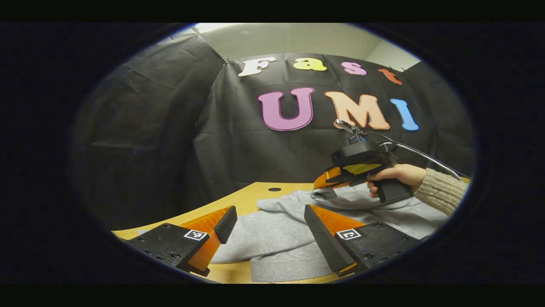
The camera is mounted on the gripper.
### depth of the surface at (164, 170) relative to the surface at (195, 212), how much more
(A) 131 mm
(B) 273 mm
B

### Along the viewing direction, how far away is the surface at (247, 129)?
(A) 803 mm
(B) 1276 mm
A

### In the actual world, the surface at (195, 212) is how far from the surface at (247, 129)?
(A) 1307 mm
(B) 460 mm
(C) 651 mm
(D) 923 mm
C

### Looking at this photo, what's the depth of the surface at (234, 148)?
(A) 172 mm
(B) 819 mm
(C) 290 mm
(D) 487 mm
B

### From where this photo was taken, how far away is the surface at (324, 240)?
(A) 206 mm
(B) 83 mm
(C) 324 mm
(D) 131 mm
B

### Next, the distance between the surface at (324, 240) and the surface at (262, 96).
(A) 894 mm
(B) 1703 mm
A

